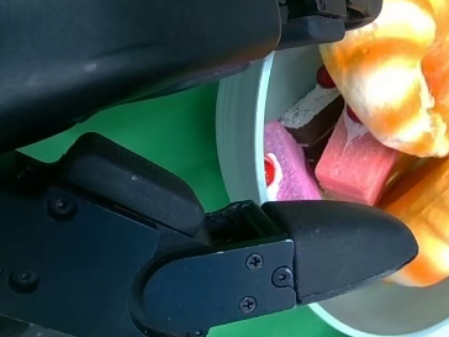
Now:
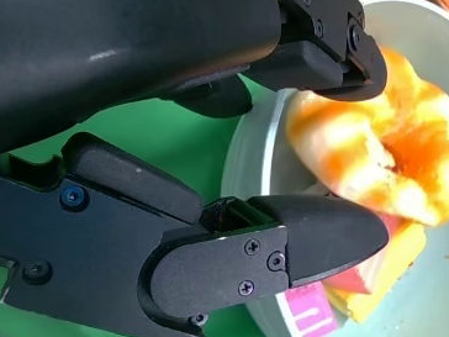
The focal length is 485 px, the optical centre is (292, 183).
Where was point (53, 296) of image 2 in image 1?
on the gripper
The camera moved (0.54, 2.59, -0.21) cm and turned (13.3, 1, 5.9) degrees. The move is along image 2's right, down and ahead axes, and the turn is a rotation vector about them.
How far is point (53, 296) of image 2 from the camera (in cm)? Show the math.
Same point in image 1: it moves with the camera, so can't triangulate
Depth ~ 8.9 cm
